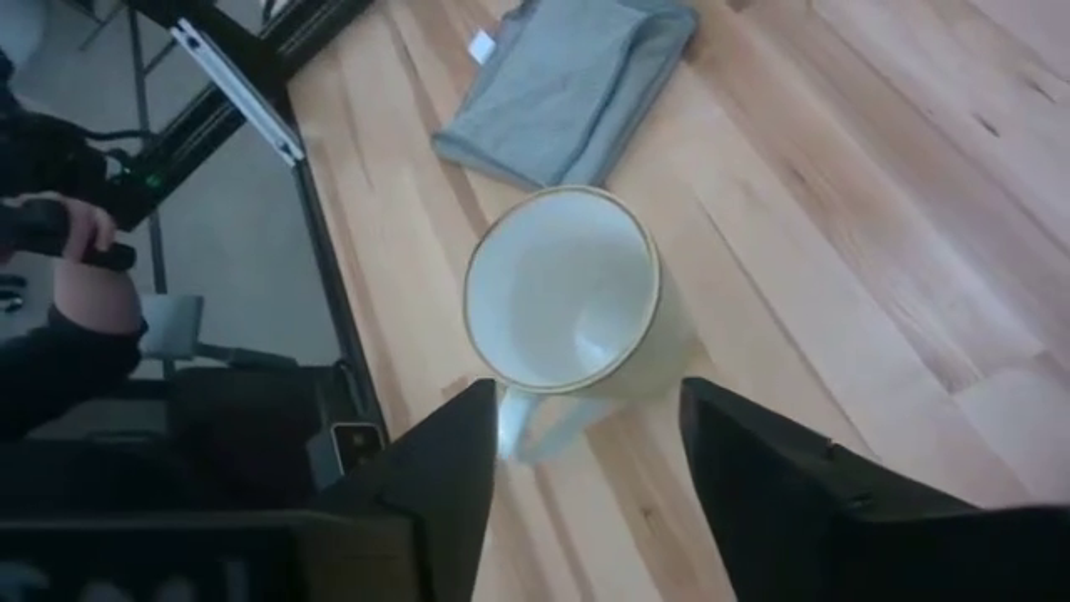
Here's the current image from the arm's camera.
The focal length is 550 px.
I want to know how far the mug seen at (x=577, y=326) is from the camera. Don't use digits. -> Thirty-five centimetres
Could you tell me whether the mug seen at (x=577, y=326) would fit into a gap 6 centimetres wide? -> No
